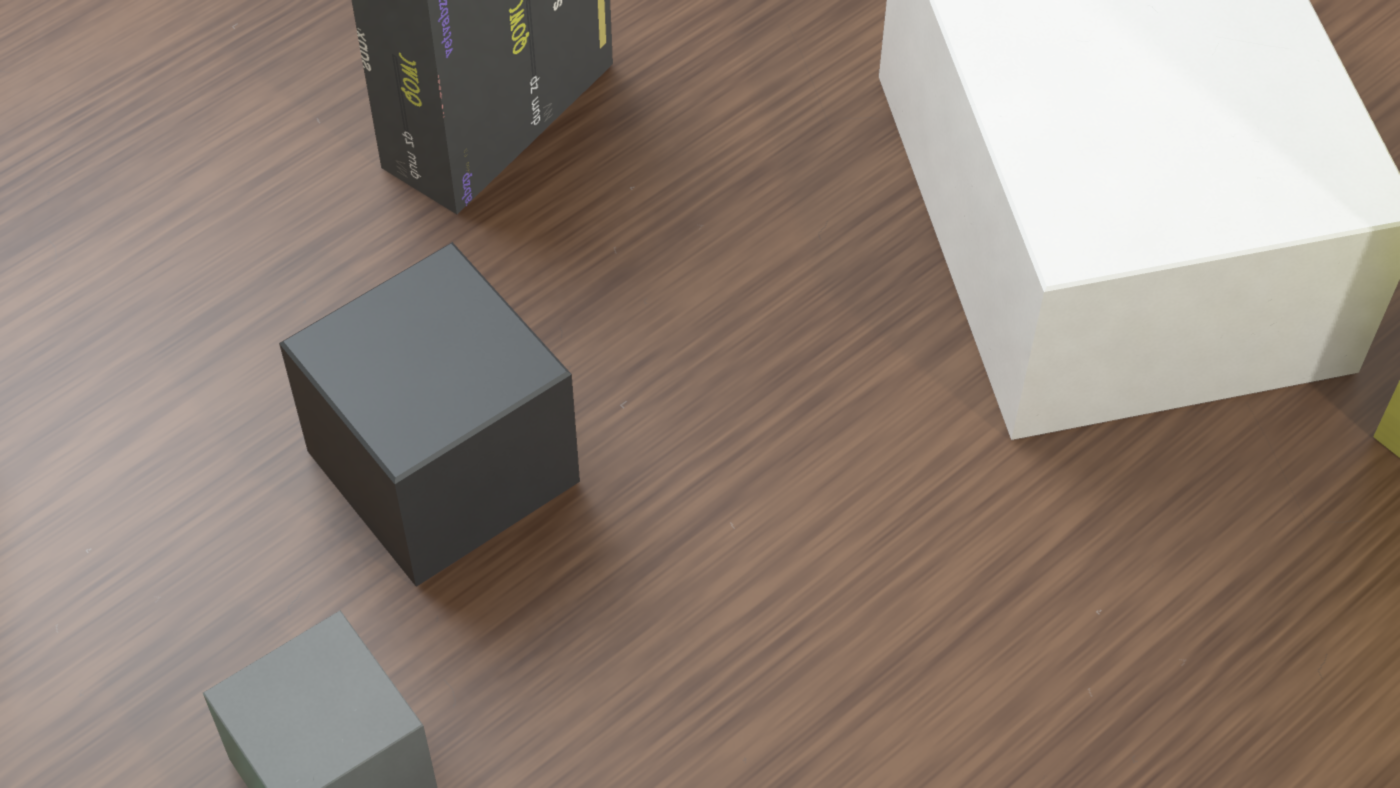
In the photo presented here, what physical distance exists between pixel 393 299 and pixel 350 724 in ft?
0.33

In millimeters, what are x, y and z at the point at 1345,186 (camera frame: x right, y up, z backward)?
(148, 48, -511)

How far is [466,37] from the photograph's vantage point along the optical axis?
1.773 ft

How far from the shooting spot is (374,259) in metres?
0.58

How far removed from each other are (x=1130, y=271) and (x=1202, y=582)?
79 millimetres

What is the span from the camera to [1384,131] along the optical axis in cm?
60.1

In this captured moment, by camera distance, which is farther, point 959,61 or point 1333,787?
point 959,61

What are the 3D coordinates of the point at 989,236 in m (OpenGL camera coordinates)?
(0.069, 0.037, -0.530)

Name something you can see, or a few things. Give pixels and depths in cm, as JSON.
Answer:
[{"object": "block", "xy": [434, 411], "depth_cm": 49.3}]

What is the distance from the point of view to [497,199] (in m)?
0.59

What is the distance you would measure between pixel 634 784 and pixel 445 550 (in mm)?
71

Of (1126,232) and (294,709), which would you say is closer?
(294,709)

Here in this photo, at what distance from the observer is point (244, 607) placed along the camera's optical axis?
0.52m

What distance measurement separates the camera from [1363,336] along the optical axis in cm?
54.2

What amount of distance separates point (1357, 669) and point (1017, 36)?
169mm

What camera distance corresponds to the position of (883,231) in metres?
0.58

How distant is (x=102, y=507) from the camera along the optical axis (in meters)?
0.53

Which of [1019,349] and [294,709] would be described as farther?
[1019,349]
